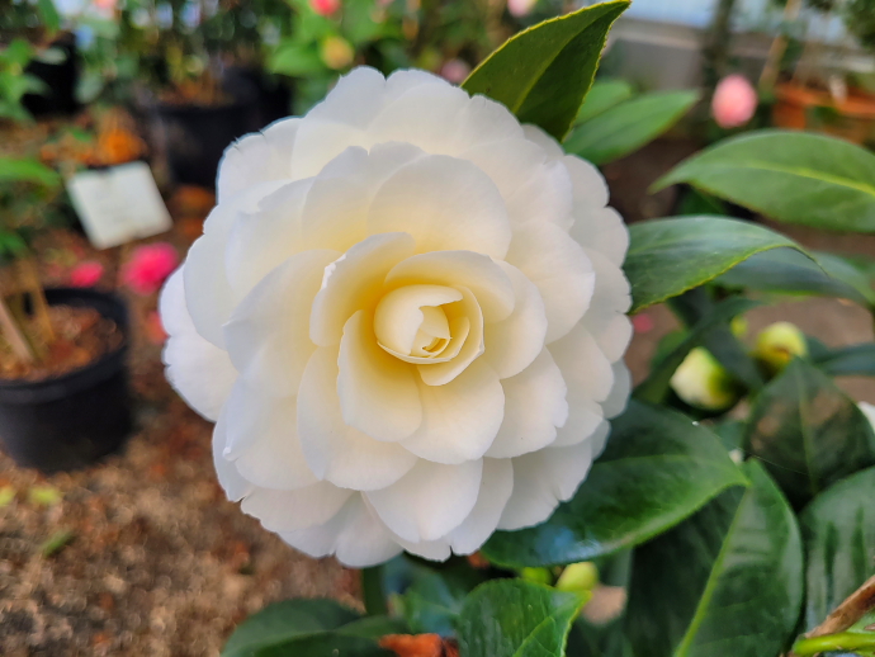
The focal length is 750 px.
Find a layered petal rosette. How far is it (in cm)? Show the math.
Position in the image: (401, 320)
Edge pixels: (363, 563), (439, 80)
Size in pixels = √((439 - 363)² + (563 - 80)²) = 489 px
Actual size ≈ 10.0 cm
Distance = focal length · actual size / size in pixels = 750 · 10.0 / 489 = 15.3 cm
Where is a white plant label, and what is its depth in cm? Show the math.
Position in the image: (118, 204)
Edge pixels: (67, 190), (169, 216)
Size in pixels = √((169 - 67)² + (216 - 190)²) = 105 px
Actual size ≈ 8.8 cm
Distance = focal length · actual size / size in pixels = 750 · 8.8 / 105 = 62.9 cm
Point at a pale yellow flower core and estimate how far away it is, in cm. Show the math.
Position in the image: (421, 324)
Edge pixels: (374, 321), (469, 326)
Size in pixels = √((469 - 374)² + (326 - 321)²) = 95 px
Actual size ≈ 2.0 cm
Distance = focal length · actual size / size in pixels = 750 · 2.0 / 95 = 15.8 cm
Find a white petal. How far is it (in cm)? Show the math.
Position in the image: (213, 266)
Edge pixels: (198, 331), (246, 188)
Size in pixels = √((246 - 198)² + (331 - 188)²) = 151 px
Actual size ≈ 2.9 cm
Distance = focal length · actual size / size in pixels = 750 · 2.9 / 151 = 14.4 cm
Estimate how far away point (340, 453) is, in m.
0.15
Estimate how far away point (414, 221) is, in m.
0.15
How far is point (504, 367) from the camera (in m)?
0.15
